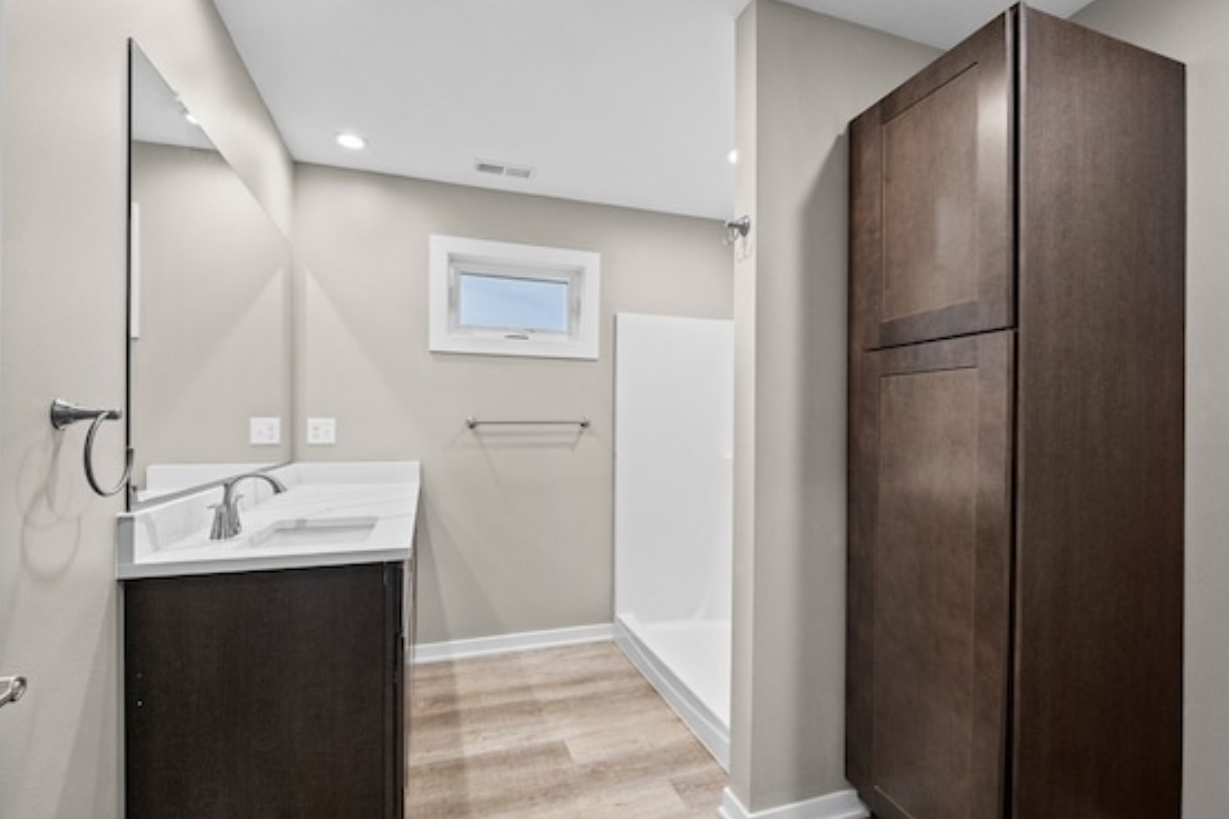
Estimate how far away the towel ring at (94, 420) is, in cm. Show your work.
Edges: (59, 398), (118, 494)
Real size ≈ 19.2 cm
Size in pixels = √((118 − 59)² + (494 − 398)²) = 113 px
Focal length ≈ 580 px
Depth = focal length × real size ÷ size in pixels = 580 × 19.2 ÷ 113 = 98.5 cm
